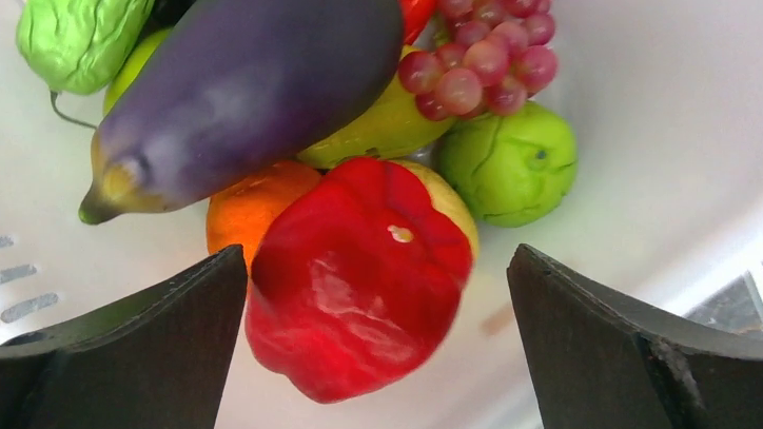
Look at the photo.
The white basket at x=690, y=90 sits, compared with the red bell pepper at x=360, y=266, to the right in the photo.
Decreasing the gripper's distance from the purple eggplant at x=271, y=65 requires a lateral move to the left.
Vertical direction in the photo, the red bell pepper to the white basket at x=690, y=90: up.
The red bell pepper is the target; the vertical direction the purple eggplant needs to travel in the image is down.
